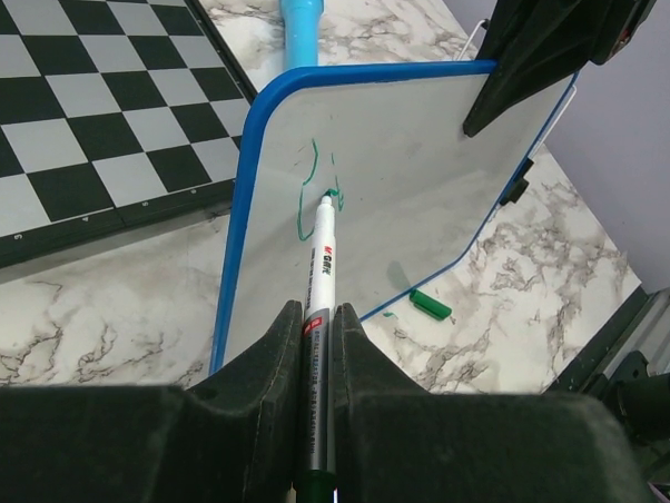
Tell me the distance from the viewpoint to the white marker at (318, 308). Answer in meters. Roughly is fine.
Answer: 0.13 meters.
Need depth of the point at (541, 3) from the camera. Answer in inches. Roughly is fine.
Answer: 8 inches.
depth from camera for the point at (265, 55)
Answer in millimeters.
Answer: 455 millimeters.
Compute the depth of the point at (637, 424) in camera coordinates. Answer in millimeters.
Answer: 448 millimeters.
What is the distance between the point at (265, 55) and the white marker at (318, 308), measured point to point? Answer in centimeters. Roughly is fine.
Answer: 40 centimeters.
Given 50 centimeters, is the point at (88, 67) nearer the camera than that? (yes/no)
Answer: Yes.
